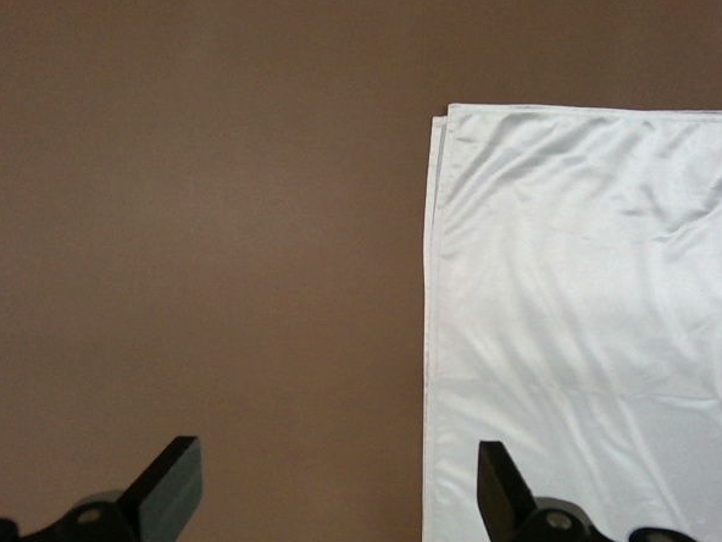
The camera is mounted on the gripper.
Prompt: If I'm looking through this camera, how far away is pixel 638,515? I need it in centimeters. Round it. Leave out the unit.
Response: 58

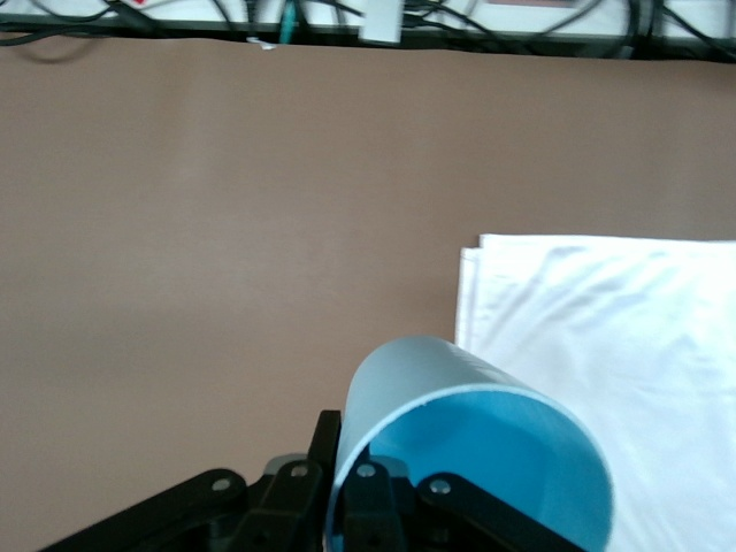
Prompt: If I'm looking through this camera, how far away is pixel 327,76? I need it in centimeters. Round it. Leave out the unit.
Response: 47

